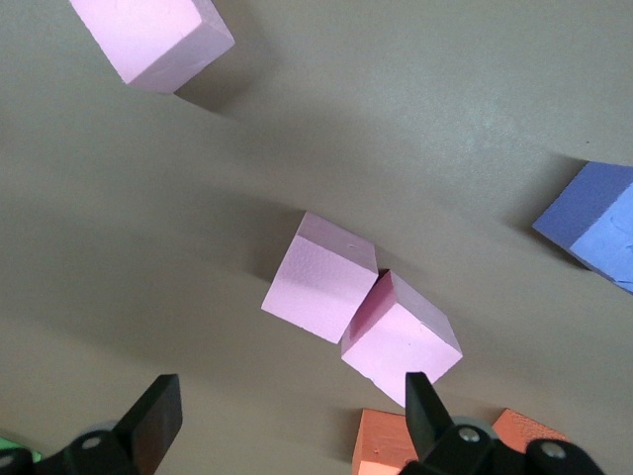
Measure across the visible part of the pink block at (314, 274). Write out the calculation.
True span ≈ 5.9 cm
Edge pixels: (283, 259), (364, 298)
Span in the image = √((364 − 283)² + (298 − 259)²) = 90 px
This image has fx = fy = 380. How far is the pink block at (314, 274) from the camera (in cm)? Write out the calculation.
Depth = focal length × true span / span in the image = 380 × 5.9 / 90 = 24.9 cm
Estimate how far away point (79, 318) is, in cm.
36.0
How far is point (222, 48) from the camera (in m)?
0.268
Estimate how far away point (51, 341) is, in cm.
37.2
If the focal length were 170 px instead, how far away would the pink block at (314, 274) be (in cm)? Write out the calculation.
Depth = focal length × true span / span in the image = 170 × 5.9 / 90 = 11.1 cm
